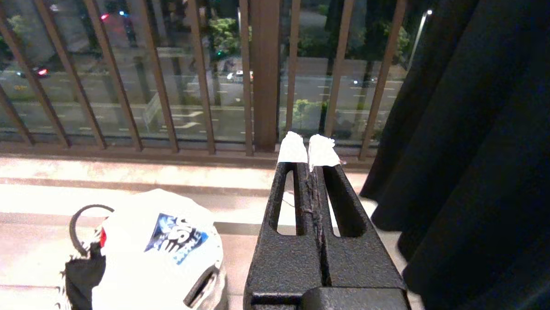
Where along the depth axis is the dark railing @ x=265, y=70, counting from the camera?

About 85.7 centimeters

Find the depth of point x=233, y=274.

About 106.8 centimeters

Quick check: how far is the dark railing @ x=265, y=70 from point x=40, y=213?

About 104.2 centimeters

Compute the norm of the vector from point x=39, y=159 to point x=46, y=255.

About 35.1 centimeters

Along the viewing direction, how far away is point x=46, y=255?

About 110.5 centimeters

